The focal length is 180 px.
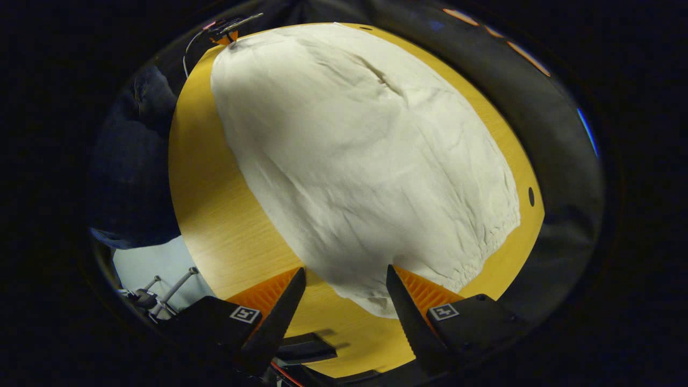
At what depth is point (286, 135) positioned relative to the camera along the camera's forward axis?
0.577ft

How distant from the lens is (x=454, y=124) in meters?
0.222

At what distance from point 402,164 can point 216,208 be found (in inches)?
8.93

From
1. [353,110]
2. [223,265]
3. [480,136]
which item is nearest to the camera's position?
[223,265]

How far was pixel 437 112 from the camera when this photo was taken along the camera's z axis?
219mm

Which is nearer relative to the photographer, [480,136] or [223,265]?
[223,265]

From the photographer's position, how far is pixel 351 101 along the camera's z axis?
19.6 centimetres

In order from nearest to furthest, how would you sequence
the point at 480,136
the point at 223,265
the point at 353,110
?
the point at 223,265
the point at 353,110
the point at 480,136

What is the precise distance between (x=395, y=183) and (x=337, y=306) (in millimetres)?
178

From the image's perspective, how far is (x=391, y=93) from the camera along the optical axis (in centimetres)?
20.7

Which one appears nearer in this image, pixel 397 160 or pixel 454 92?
pixel 397 160

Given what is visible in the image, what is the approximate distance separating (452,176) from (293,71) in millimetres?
295

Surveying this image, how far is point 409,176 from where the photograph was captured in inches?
7.63

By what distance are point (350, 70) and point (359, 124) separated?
5.36 inches

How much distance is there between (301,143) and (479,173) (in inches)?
10.50

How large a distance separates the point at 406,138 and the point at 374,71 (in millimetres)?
155

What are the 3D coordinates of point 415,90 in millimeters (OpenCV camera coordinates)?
(119, -206, 220)

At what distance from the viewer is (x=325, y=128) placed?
0.599 feet

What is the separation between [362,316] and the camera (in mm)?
170

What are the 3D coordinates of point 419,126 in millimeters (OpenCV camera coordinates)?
(106, -115, 209)

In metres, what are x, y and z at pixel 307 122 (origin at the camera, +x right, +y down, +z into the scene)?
(-0.043, -0.101, 0.181)

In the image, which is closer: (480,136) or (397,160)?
(397,160)

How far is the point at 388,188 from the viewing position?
0.185m
